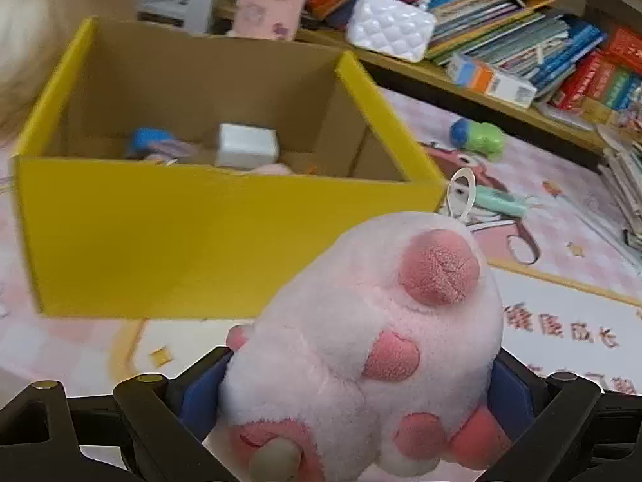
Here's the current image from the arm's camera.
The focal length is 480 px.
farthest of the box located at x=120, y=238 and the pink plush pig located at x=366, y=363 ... box
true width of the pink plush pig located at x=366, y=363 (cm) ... 7.3
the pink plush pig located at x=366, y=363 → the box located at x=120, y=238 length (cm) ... 18.0
